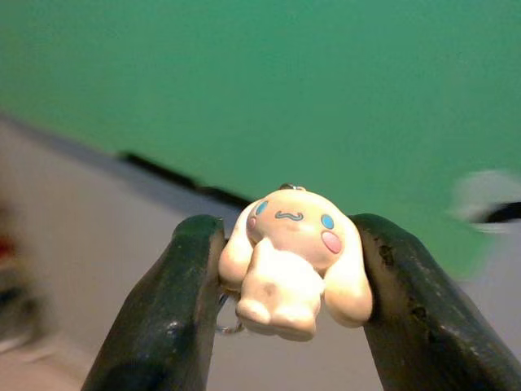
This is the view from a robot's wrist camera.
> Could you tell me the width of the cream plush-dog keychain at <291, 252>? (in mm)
37 mm
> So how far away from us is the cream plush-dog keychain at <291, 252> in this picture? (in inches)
3.1 in
